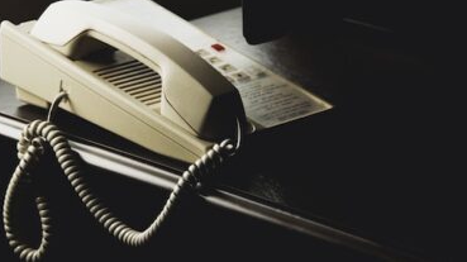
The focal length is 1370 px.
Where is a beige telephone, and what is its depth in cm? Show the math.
Position in the image: (120, 81)
Edge pixels: (1, 28), (244, 122)
Size in the image = sqrt((244 - 1)^2 + (122 - 28)^2) = 261 px
Physical size: about 21.2 cm
Distance = focal length * physical size / size in the image = 1370 * 21.2 / 261 = 111.3 cm
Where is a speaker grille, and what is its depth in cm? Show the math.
Position in the image: (134, 81)
Edge pixels: (95, 70), (160, 93)
Size in the image = sqrt((160 - 95)^2 + (93 - 70)^2) = 69 px
Physical size: about 5.6 cm
Distance = focal length * physical size / size in the image = 1370 * 5.6 / 69 = 111.2 cm
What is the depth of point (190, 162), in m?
1.06
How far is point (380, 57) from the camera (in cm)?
128.3
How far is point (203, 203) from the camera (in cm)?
103.5
